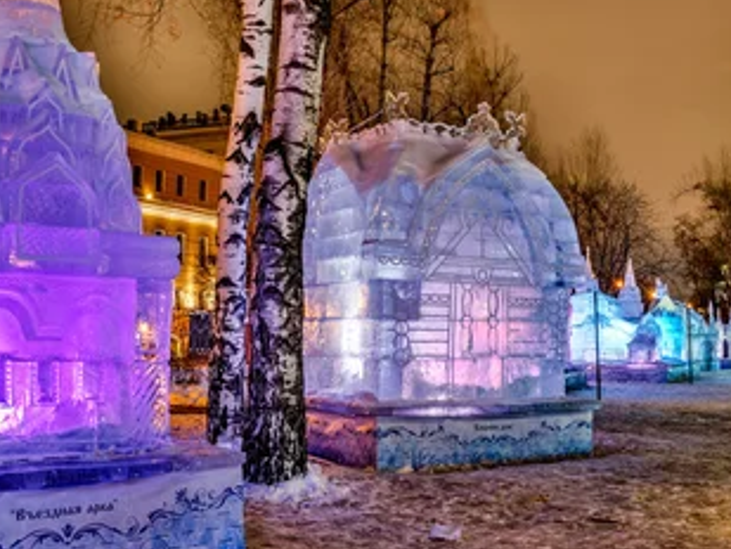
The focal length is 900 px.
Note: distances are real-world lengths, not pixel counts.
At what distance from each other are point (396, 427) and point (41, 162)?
6.55 meters

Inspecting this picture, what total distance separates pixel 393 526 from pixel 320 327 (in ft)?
18.6

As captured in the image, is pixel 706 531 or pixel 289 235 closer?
pixel 706 531

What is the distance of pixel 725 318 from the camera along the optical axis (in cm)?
7056

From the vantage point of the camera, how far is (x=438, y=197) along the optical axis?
42.6 feet

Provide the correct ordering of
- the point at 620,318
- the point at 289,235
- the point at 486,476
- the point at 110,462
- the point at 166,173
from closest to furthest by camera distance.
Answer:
the point at 110,462
the point at 289,235
the point at 486,476
the point at 620,318
the point at 166,173

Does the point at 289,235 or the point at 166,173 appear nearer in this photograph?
the point at 289,235

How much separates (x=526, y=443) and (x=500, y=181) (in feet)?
13.0

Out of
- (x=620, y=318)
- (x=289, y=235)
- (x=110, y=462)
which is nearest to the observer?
(x=110, y=462)

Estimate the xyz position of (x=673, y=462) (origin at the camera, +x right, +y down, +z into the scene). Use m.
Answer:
(4.25, 2.60, 12.30)

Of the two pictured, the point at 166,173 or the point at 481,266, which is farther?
the point at 166,173

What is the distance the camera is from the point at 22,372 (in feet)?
21.0

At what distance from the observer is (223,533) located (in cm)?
667

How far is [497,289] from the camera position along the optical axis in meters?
13.6

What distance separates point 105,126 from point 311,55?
301 centimetres

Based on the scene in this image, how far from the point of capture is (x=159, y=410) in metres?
6.91

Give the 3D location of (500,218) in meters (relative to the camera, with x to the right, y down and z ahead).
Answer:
(2.05, -0.84, 13.60)

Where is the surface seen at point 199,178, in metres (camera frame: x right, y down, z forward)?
(-11.59, -6.77, 64.55)

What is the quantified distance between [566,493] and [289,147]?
4821 mm

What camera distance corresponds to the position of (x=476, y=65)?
1266 inches

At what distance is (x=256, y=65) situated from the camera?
10.2 metres

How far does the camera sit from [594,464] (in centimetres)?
1217

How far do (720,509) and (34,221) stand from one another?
687 centimetres
